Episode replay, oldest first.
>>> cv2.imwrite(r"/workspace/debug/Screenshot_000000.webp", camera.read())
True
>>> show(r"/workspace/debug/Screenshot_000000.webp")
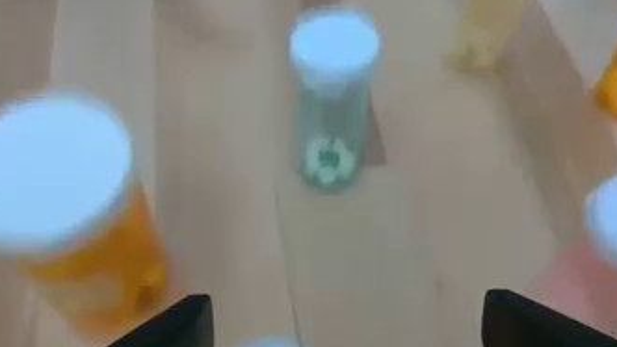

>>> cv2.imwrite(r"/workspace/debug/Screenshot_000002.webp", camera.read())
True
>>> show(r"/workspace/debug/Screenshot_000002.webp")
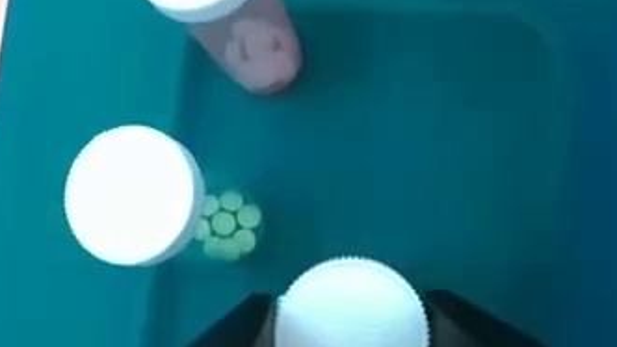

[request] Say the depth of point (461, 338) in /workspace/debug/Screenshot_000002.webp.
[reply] 3.3 inches.
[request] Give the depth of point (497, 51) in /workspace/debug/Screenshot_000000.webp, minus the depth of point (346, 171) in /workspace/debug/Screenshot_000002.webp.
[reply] 3.1 inches.
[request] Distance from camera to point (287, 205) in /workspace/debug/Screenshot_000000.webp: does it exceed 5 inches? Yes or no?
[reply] Yes.
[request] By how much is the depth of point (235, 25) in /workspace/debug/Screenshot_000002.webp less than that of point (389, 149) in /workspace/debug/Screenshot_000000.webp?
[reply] 4.2 inches.
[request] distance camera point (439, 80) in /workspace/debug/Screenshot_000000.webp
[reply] 10.0 inches.
